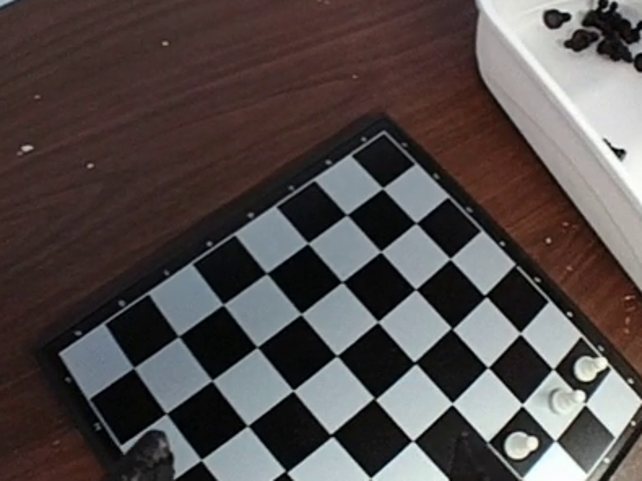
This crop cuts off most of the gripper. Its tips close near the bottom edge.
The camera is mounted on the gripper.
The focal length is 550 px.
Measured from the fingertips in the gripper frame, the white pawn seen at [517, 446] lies 12 cm right, 16 cm down and 12 cm forward.
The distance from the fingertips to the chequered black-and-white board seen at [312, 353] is 21 cm.
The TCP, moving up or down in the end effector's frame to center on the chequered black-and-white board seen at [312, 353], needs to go 12 cm down.
